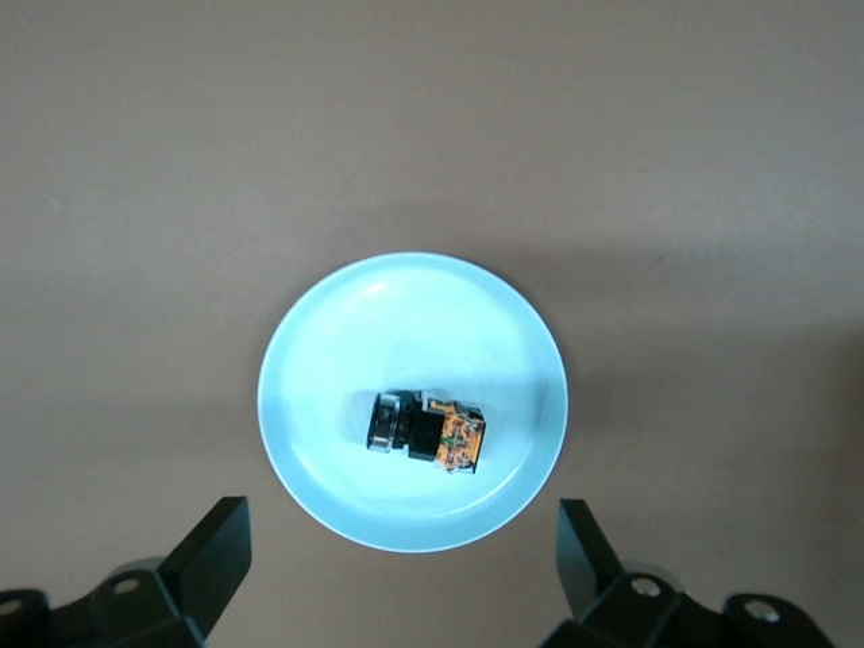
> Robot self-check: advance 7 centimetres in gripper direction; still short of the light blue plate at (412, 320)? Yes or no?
Yes.
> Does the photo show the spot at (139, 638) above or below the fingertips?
Below.
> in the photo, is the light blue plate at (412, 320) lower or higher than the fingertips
Higher.
